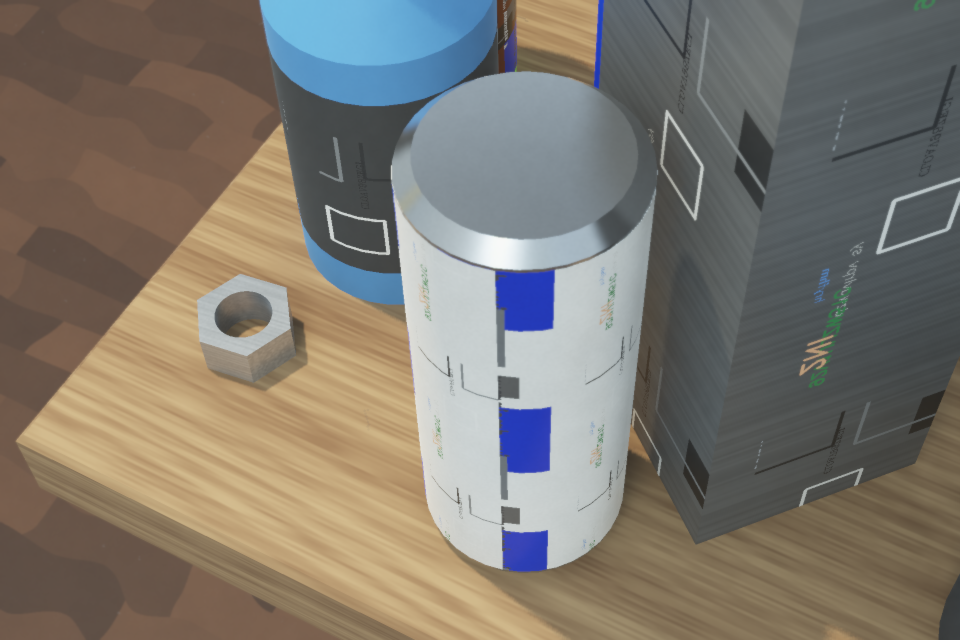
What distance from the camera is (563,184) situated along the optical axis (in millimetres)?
286

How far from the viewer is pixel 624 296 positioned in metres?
0.301

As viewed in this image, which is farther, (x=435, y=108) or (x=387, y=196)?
(x=387, y=196)

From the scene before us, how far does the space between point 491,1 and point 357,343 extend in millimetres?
111

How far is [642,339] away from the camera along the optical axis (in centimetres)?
37.6

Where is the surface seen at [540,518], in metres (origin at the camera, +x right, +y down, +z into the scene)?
(0.015, 0.048, 0.357)

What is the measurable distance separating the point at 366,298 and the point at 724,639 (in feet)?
0.475

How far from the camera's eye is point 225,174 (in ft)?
4.713

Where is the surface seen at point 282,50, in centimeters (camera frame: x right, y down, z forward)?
(-5.0, -6.8, 37.1)

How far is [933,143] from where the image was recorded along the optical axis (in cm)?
28.3

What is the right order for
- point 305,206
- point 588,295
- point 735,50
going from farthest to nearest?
point 305,206
point 588,295
point 735,50

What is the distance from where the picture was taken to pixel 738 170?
28.4 centimetres

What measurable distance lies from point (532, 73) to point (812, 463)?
13.5 centimetres

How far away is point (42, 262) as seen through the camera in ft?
4.516

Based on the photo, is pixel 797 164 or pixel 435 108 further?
pixel 435 108

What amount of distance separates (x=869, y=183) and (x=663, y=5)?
0.054 m

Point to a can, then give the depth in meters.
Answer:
(524, 309), 0.289 meters

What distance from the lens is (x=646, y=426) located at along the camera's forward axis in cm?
39.7
